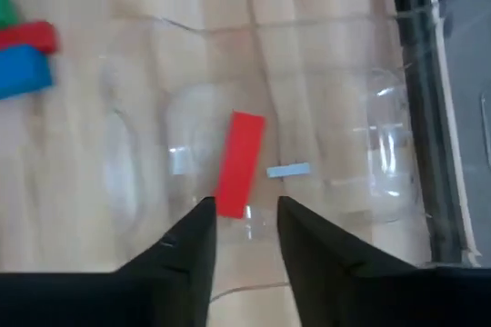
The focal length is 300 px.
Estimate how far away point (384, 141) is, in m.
0.274
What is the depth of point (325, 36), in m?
0.274
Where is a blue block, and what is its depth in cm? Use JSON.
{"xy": [6, 73], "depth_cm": 23.7}
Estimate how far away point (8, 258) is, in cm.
26.3
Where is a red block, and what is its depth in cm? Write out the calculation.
Pixel: (247, 123)
Edge pixels: (228, 216), (249, 115)
Apparent size = sqrt((249 - 228)**2 + (216 - 115)**2) = 103 px
True size ~ 8.9 cm
Depth = focal length * true size / apparent size = 300 * 8.9 / 103 = 25.9 cm
